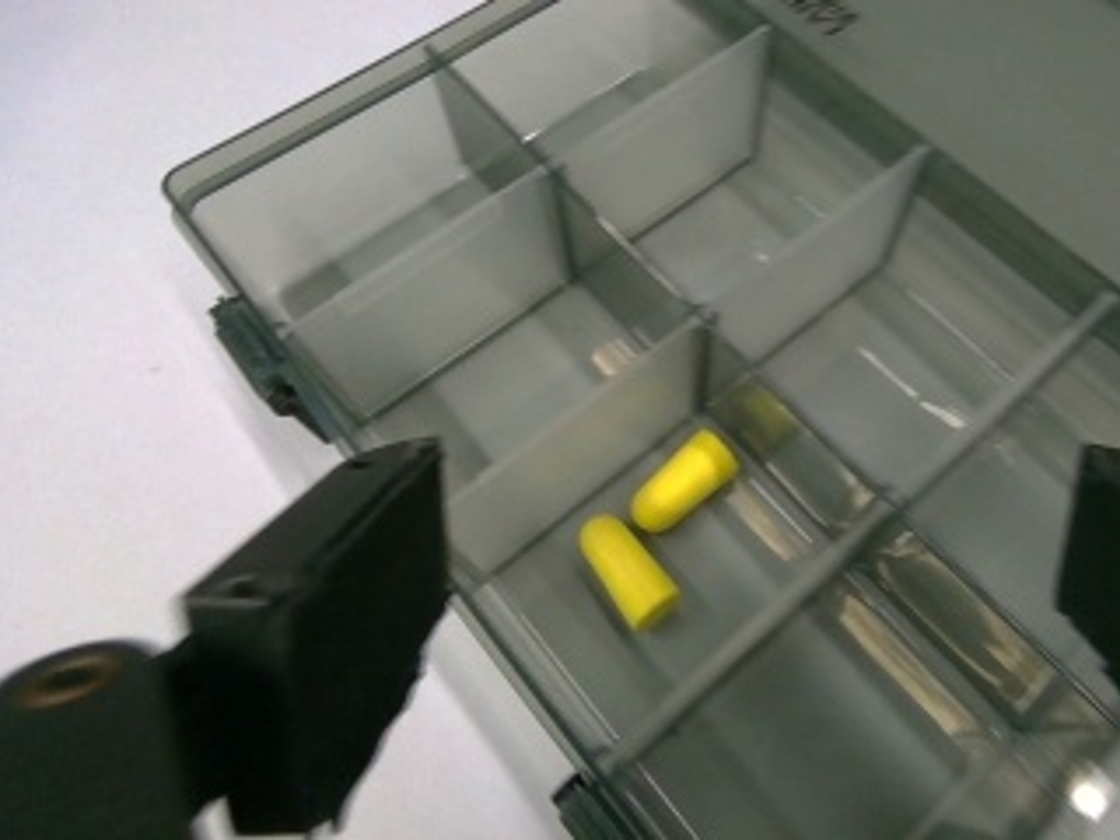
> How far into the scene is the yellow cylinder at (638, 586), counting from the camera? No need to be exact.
Approximately 0.15m.
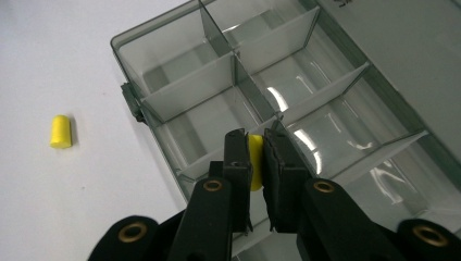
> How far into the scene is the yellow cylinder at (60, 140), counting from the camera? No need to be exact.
Approximately 0.17m.
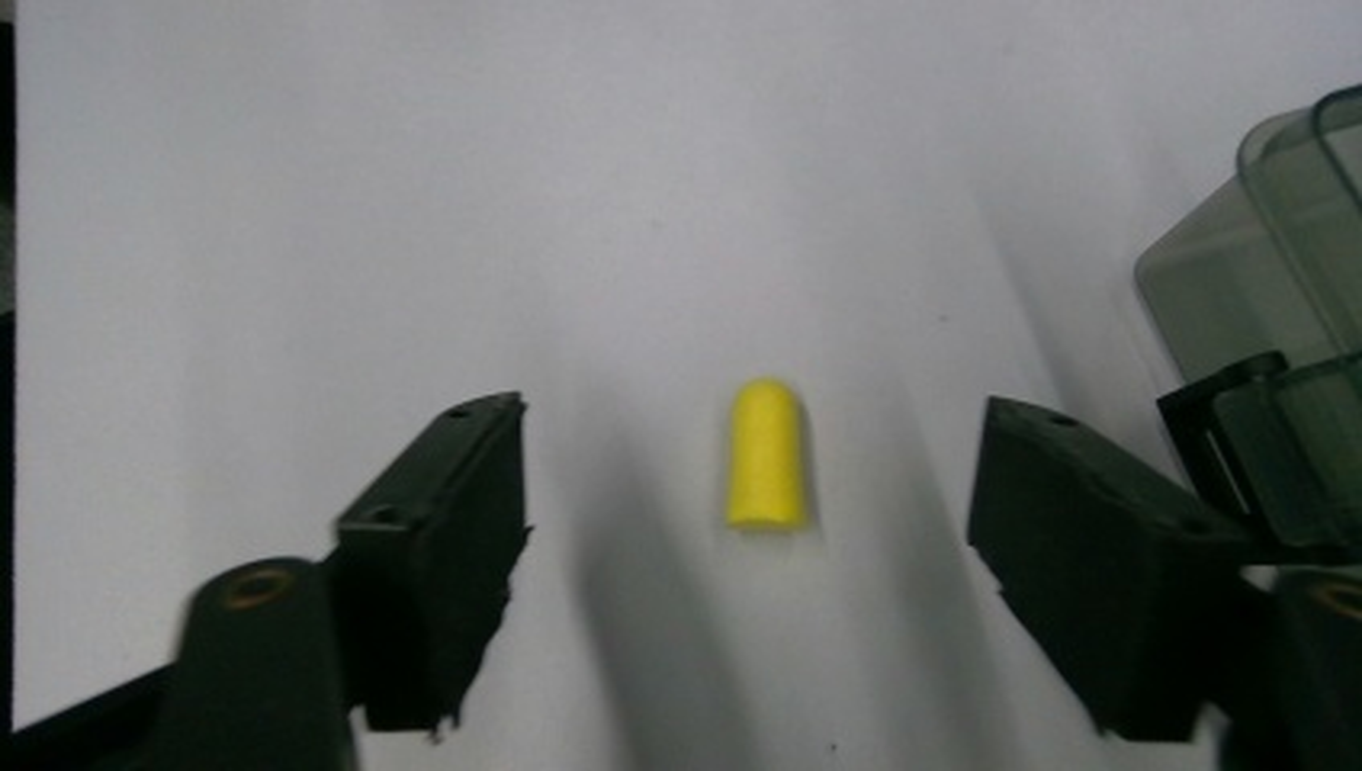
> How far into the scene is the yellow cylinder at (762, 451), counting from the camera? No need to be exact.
Approximately 0.11m.
